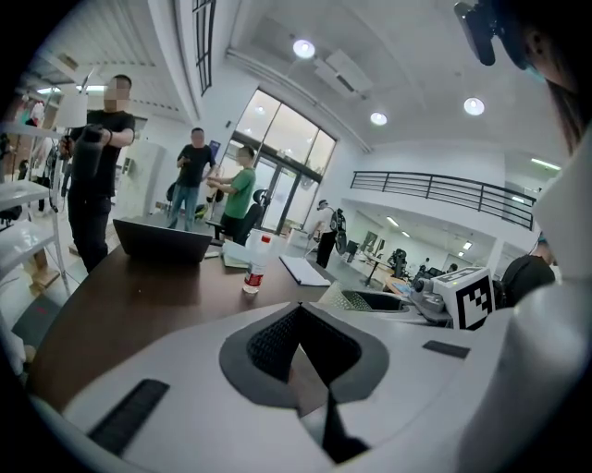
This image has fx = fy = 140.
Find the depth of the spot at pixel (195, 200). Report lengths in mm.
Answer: around 1834 mm
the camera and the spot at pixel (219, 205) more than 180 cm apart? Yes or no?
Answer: yes
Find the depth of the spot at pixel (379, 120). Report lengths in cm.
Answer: around 339.5 cm
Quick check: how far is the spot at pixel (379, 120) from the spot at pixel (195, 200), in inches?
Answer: around 215.9 in
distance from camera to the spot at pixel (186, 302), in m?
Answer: around 0.316 m
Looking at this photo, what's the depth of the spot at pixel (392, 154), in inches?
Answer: around 164.6 in
